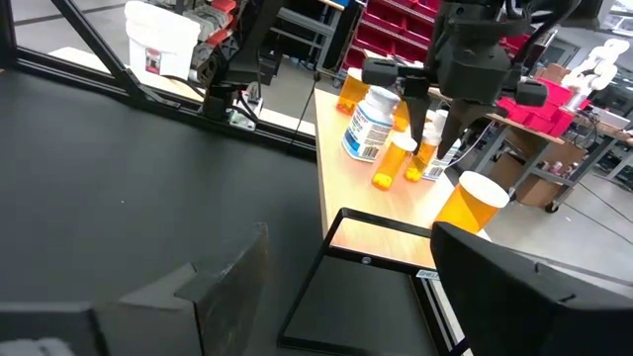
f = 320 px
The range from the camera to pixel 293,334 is 13.4 inches.
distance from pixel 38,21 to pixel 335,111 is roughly 128.0 inches
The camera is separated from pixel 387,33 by 151.0 inches.
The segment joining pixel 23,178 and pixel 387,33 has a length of 159.6 inches.
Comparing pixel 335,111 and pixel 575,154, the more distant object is pixel 575,154.
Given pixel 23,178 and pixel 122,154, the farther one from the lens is pixel 122,154.
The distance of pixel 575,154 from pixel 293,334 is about 143.8 inches.
